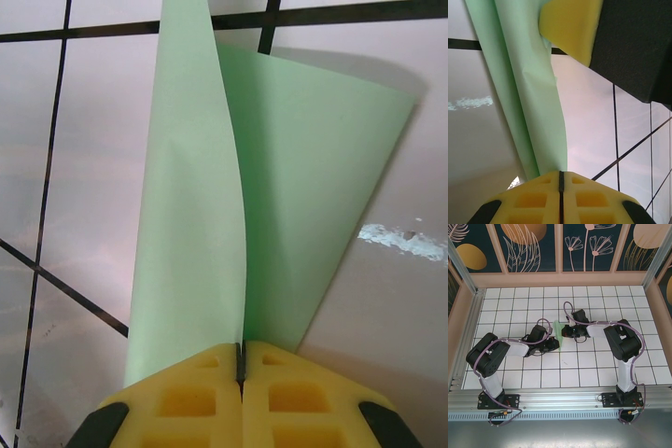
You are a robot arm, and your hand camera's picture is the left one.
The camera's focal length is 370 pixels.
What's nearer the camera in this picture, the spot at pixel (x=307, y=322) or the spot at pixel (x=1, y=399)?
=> the spot at pixel (x=307, y=322)
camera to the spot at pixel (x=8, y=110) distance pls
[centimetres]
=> roughly 18.4 cm
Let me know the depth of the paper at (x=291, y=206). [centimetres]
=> roughly 8.4 cm
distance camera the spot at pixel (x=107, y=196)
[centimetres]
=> roughly 13.3 cm
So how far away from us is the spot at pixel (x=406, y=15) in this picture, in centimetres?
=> roughly 7.2 cm
